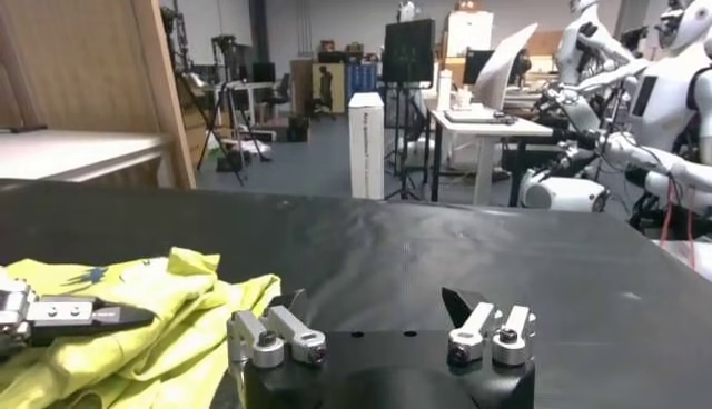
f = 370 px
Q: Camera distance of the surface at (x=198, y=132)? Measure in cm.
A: 373.2 cm
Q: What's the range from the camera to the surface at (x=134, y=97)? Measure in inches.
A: 58.8 in
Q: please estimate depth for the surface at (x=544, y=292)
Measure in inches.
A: 14.6 in
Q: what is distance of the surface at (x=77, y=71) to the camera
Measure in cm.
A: 145.5 cm
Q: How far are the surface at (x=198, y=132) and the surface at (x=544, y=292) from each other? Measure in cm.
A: 392.0 cm
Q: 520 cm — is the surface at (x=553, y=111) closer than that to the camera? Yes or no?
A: Yes
